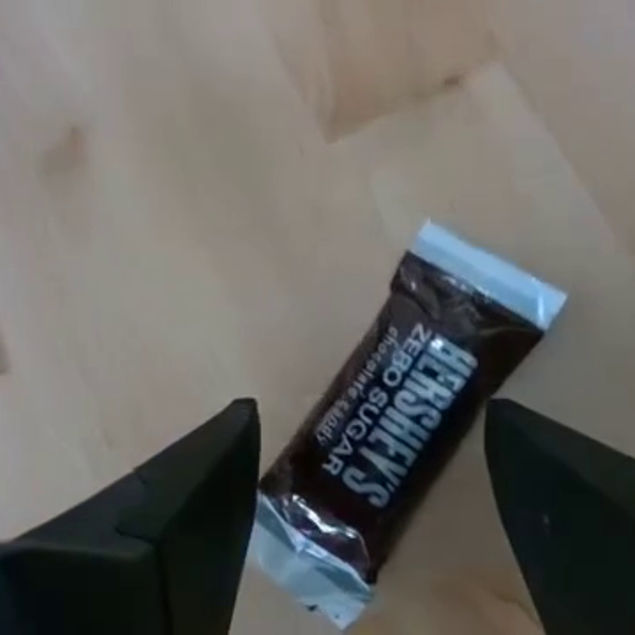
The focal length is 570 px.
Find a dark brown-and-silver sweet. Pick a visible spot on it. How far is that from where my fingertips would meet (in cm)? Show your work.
Where the fingertips would meet: pixel (375, 422), depth ≈ 11.0 cm
Dark brown-and-silver sweet: pixel (404, 418), depth ≈ 10.9 cm
Ahead = object depth − fingertip depth = 10.9 − 11.0 = -0.1 cm
Right of the fingertips ≈ 0.6 cm
Down from the fingertips ≈ -0.1 cm
Distance = √(ahead² + right² + down²) = √((-0.1)² + 0.6² + (-0.1)²) = 0.6 cm
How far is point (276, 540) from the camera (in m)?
0.110
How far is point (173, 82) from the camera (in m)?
0.137
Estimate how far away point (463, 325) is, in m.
0.112
